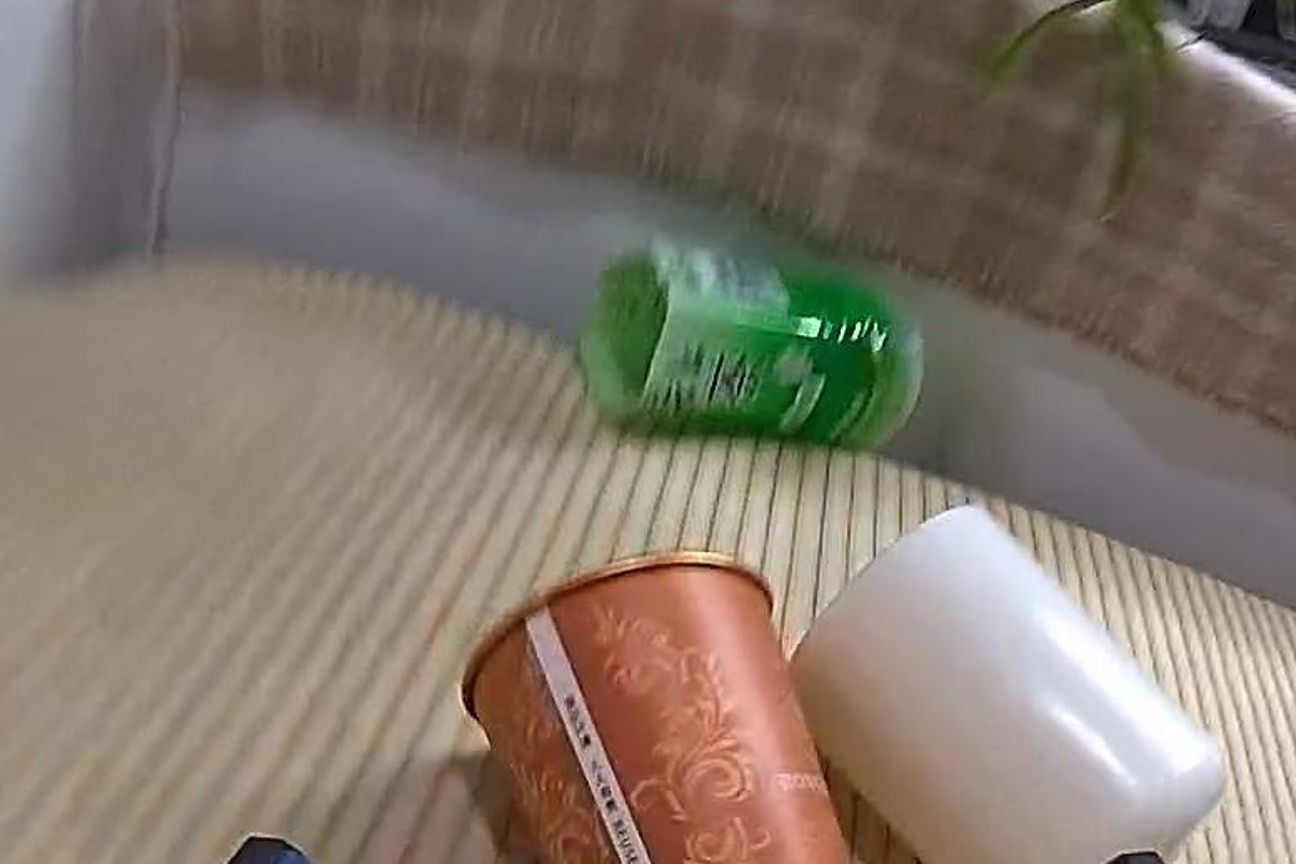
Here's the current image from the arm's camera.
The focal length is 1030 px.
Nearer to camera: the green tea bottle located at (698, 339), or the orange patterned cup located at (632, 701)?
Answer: the orange patterned cup
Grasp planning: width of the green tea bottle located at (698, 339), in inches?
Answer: 2.4 in
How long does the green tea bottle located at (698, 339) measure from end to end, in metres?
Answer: 0.125 m
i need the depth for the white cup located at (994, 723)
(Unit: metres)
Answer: 0.214 m
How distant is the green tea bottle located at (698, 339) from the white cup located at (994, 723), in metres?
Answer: 0.175 m
